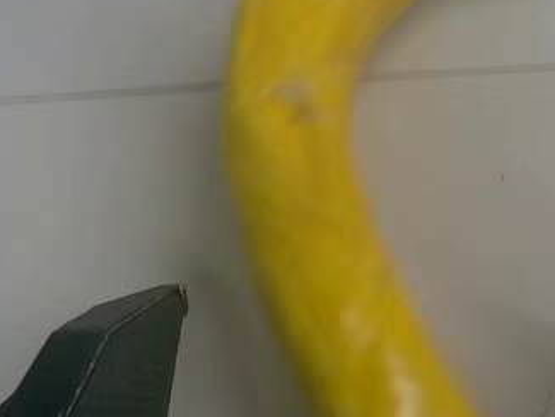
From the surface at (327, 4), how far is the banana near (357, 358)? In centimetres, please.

Approximately 5.2 cm.

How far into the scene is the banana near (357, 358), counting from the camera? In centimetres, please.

Its depth is about 8.0 cm.

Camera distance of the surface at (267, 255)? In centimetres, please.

9.0 cm from the camera.

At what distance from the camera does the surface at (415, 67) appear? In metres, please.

0.143 m, roughly.

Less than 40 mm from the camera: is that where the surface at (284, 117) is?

No.

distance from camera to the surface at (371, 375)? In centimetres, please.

Approximately 7.9 cm.

